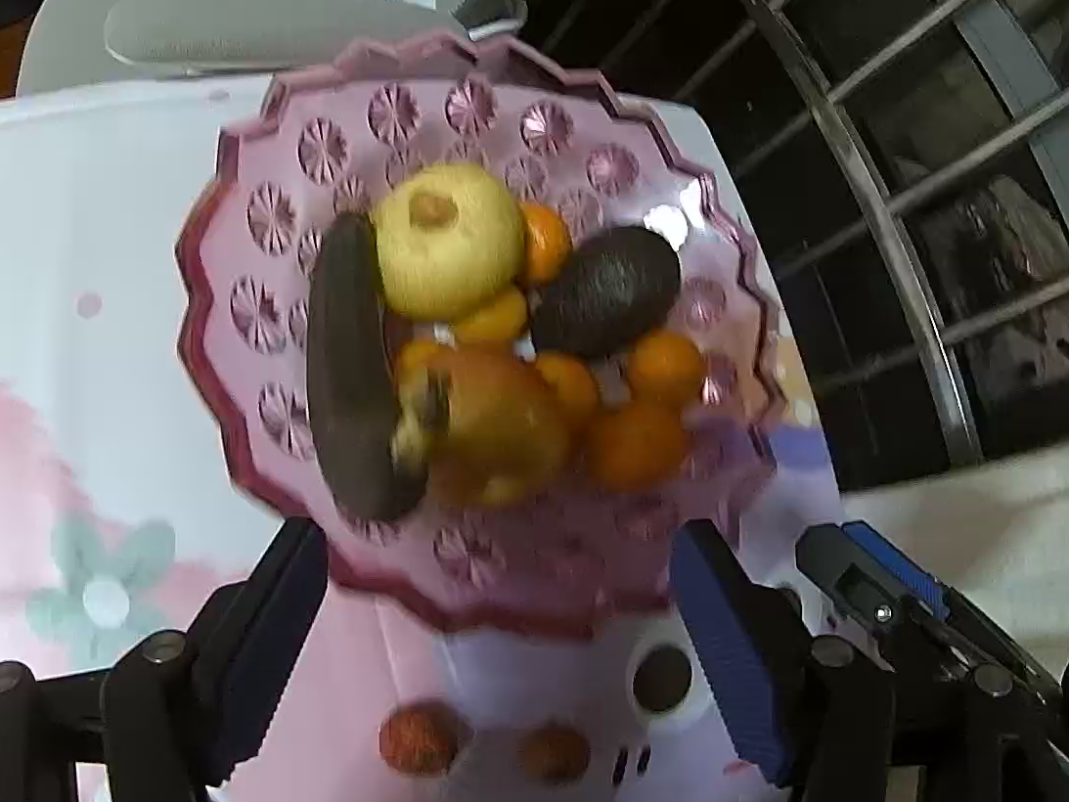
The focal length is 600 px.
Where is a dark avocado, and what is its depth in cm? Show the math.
Location: (617, 288)
Opposite edges: (532, 340), (674, 250)
Span in the image = sqrt((674 - 532)^2 + (340 - 250)^2) = 168 px
Physical span: about 8.1 cm
Distance = focal length * physical span / span in the image = 600 * 8.1 / 168 = 28.9 cm
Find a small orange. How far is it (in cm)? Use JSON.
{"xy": [666, 367], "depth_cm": 26.6}
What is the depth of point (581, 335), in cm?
27.5
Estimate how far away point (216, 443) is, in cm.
23.8
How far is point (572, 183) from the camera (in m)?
0.318
